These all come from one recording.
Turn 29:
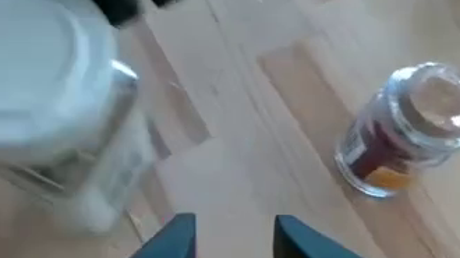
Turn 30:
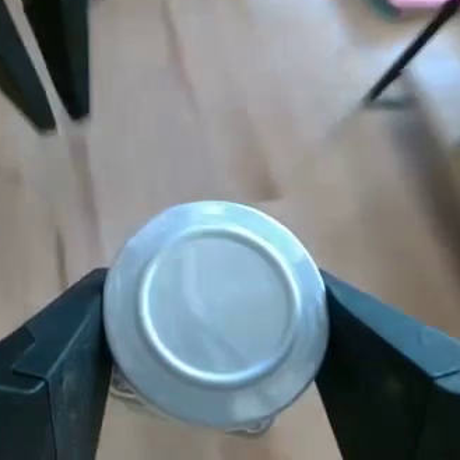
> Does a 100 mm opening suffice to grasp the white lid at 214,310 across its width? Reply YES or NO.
YES
